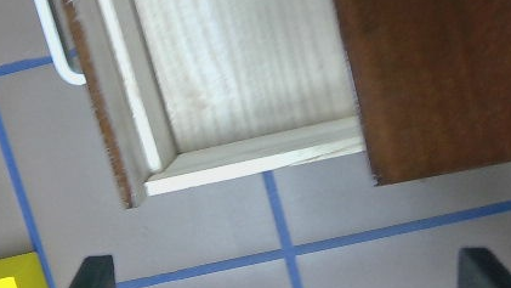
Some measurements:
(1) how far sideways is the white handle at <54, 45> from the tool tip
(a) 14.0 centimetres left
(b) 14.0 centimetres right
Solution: a
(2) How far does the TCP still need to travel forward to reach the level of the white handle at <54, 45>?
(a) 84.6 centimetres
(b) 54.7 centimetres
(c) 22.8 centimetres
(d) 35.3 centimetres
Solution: c
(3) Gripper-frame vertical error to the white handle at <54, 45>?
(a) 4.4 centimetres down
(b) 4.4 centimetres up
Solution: b
